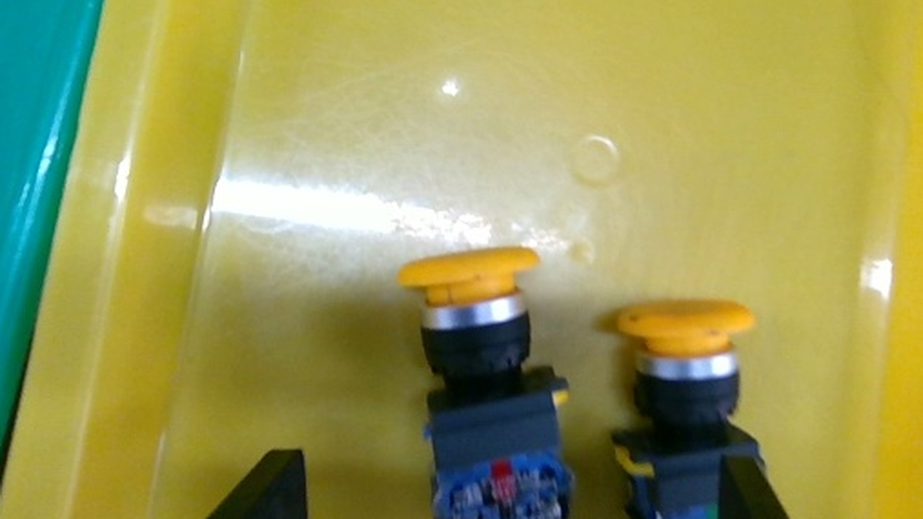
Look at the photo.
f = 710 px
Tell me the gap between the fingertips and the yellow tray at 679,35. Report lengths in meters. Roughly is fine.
about 0.14 meters
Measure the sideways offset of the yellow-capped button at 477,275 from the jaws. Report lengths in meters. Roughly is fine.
left: 0.01 meters
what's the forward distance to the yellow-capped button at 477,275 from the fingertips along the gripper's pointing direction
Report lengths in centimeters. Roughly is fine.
about 2 centimeters
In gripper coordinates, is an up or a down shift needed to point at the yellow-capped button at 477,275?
up
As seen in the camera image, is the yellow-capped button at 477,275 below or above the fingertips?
above
